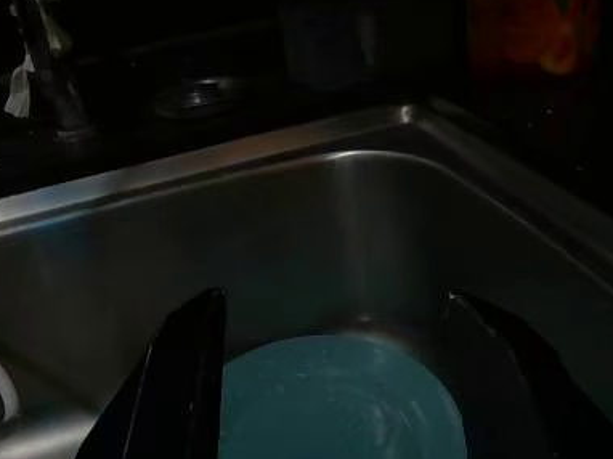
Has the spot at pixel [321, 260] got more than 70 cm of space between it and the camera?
no
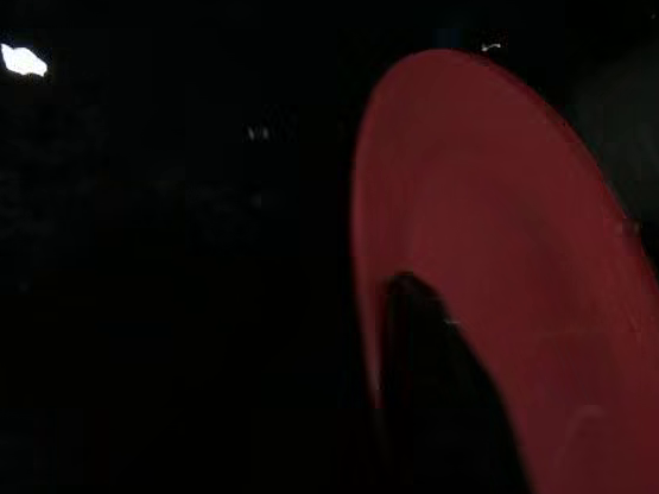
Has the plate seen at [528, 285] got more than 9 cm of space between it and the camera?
yes
